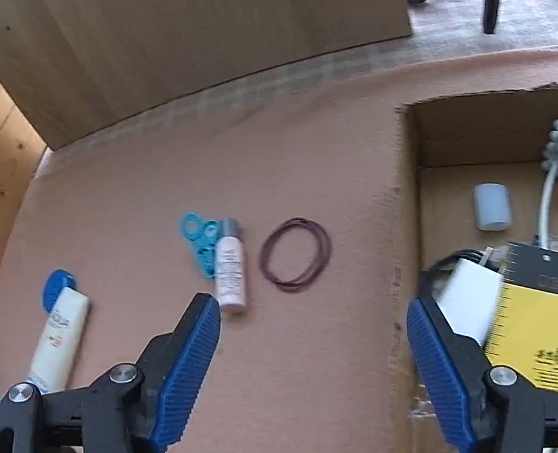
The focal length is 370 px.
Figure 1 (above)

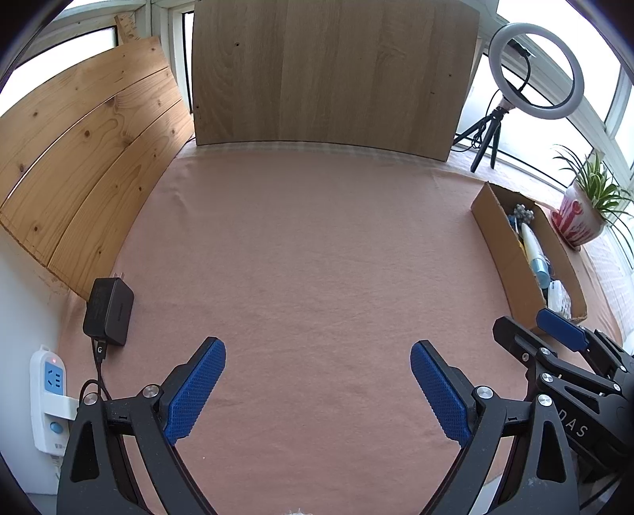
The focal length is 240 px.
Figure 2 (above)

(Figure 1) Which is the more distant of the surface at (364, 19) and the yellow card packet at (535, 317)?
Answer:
The surface at (364, 19).
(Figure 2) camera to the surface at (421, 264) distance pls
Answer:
11.4 in.
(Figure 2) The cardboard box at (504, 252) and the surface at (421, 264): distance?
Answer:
5.7 in.
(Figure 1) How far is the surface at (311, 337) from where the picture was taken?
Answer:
9.2 in.
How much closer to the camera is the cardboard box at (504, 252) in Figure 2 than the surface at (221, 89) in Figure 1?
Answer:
4.5 in.
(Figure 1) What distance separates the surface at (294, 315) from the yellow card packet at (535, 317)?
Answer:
5.9 in.
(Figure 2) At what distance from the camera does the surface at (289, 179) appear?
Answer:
14.1 in.
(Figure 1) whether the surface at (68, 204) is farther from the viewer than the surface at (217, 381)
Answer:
Yes.
